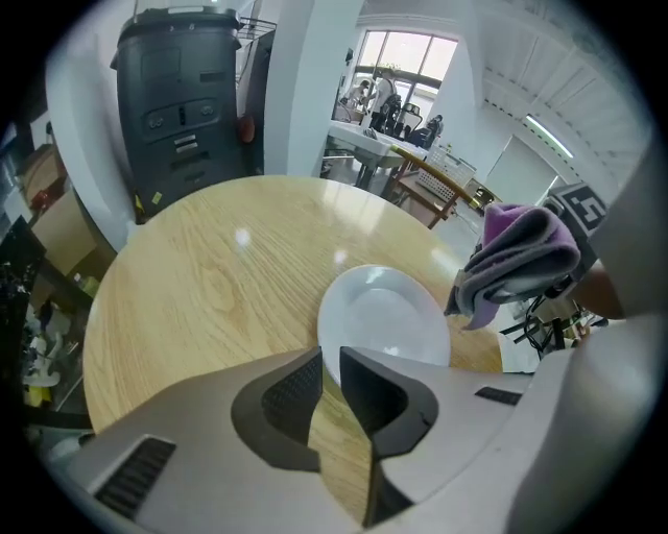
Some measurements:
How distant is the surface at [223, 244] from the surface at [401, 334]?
23.0 cm.
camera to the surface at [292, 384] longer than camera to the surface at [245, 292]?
No.
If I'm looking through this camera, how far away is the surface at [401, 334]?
15.3 cm.
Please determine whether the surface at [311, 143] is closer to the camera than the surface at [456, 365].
No.
